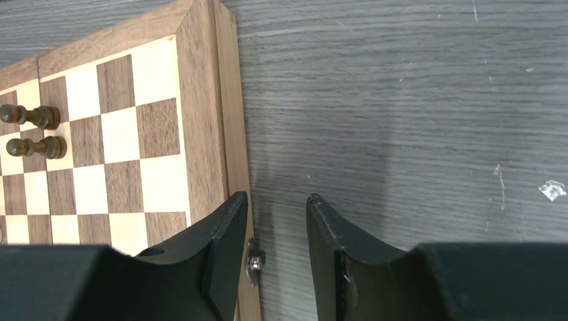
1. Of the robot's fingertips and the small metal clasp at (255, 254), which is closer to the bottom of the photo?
The small metal clasp at (255, 254)
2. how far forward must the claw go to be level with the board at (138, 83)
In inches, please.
~2.0 inches
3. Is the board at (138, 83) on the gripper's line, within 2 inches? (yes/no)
No
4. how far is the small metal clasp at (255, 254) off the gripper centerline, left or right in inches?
0.4 inches to the left
